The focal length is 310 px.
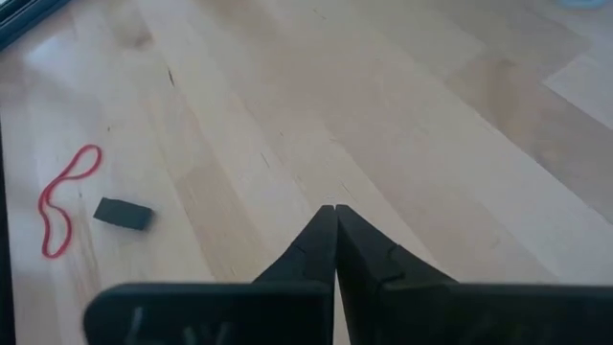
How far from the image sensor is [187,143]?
29.7cm

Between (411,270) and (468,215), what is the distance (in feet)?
0.53

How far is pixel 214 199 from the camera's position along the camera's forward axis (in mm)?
263

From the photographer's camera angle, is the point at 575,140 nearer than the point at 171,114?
Yes

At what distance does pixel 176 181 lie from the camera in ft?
0.93

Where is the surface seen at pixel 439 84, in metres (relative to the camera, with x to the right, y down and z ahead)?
(0.106, -0.067, 0.244)

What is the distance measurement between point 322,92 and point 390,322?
0.24m

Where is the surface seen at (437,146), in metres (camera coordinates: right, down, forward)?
(0.097, -0.017, 0.225)

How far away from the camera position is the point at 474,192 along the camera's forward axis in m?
0.21

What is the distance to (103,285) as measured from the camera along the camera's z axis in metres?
0.26

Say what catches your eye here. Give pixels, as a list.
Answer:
- black band [123,213]

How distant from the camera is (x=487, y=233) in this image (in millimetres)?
194

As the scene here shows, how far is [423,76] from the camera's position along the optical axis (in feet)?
0.82

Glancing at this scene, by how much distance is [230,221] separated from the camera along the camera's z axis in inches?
9.84

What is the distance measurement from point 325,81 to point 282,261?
234 millimetres

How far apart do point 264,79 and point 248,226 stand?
14.4 centimetres

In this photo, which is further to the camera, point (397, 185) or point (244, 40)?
point (244, 40)

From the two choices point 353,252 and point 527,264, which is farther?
point 527,264
